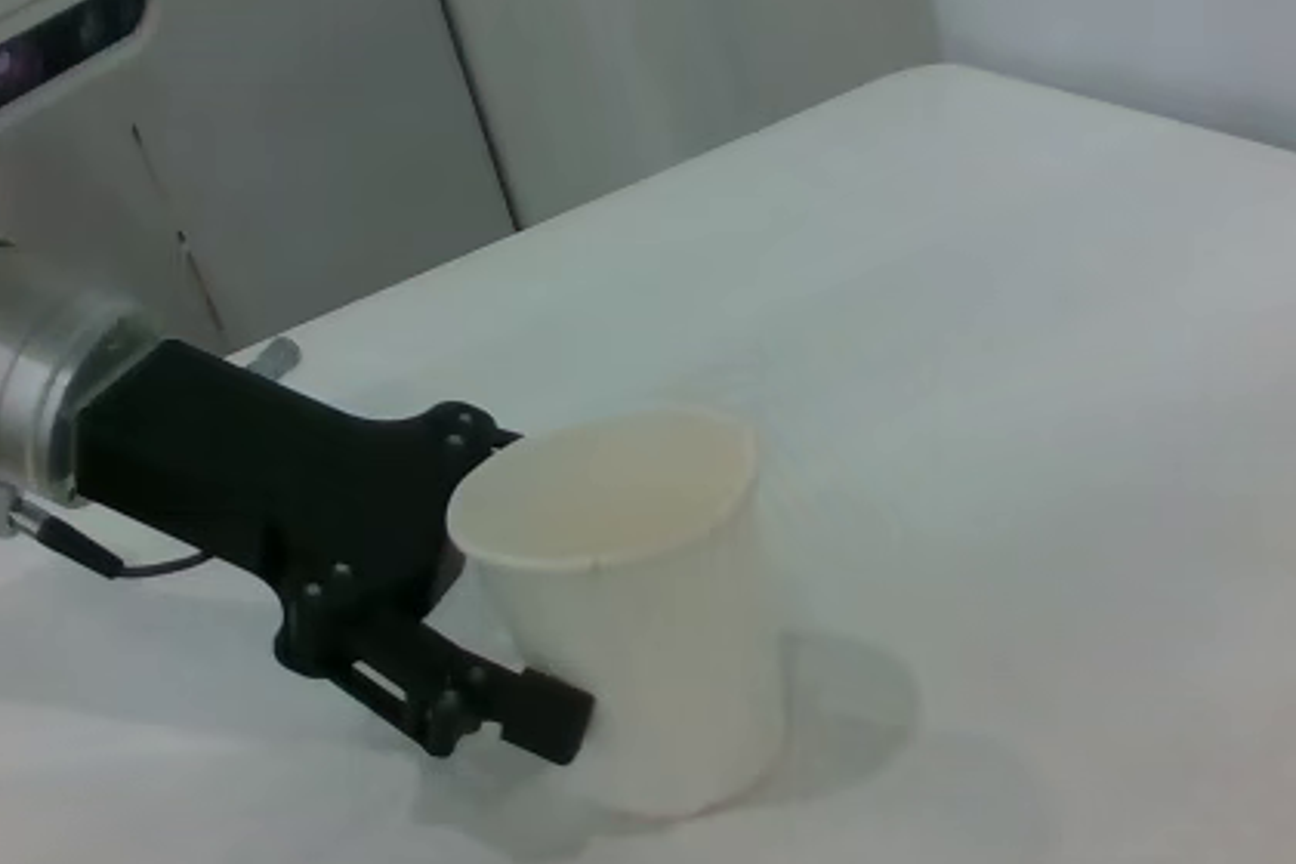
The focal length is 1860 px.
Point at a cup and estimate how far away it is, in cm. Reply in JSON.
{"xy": [627, 553], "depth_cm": 40.9}
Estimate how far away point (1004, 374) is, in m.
0.60
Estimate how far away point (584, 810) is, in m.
0.46
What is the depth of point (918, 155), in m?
0.79
